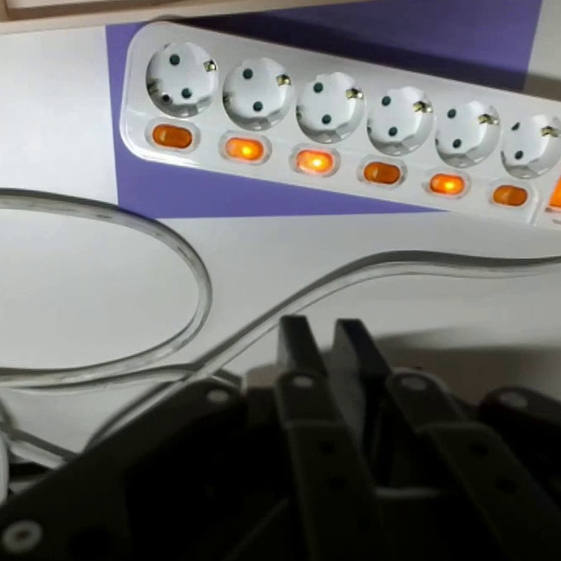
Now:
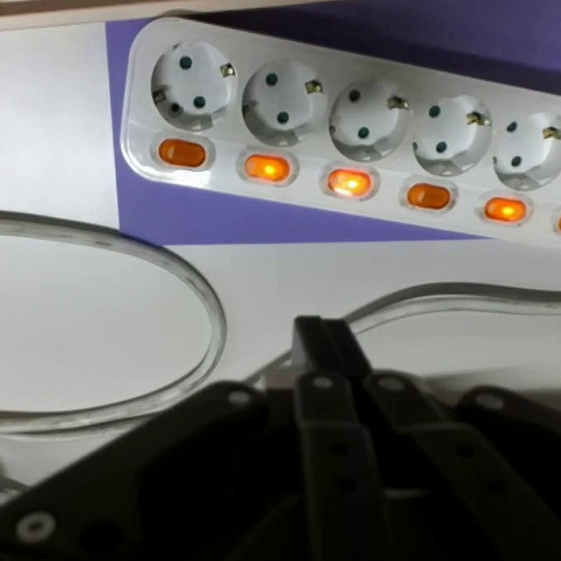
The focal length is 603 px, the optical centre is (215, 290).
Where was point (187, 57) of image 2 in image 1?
[176, 55]
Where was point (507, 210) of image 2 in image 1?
[448, 185]
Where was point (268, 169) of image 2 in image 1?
[245, 150]
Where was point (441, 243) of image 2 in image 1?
[395, 215]
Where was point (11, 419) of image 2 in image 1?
[23, 375]
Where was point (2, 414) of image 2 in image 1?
[15, 370]
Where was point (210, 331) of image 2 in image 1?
[198, 294]
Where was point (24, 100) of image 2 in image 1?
[35, 92]
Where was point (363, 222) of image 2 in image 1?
[327, 195]
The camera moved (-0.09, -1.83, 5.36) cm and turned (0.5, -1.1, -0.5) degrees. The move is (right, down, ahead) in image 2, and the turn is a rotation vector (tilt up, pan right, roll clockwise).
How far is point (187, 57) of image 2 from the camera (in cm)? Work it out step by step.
Same point in image 1: (176, 55)
Lens distortion: small
With the camera's turn undone = (176, 55) rotated by (-0.5, 1.1, 0.5) degrees = (190, 61)
Disparity in y = 61 - 57 = 4 px, too small to triangulate
Depth ≈ 28.6 cm
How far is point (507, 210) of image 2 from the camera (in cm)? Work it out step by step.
Same point in image 1: (448, 185)
Lens distortion: small
With the camera's turn undone = (448, 185) rotated by (-0.5, 1.1, 0.5) degrees = (462, 192)
Disparity in x = 462 - 507 = -45 px
Pixels from centre = 462 - 215 = 247 px
Depth = (focal length * move right - pixels from centre * move ahead) / disparity = (603 * (-0.09) - 247 * 5.36) / (-45) = (-54.27 - 1323.92) / (-45) = -1378.19 / (-45) = 30.6 cm
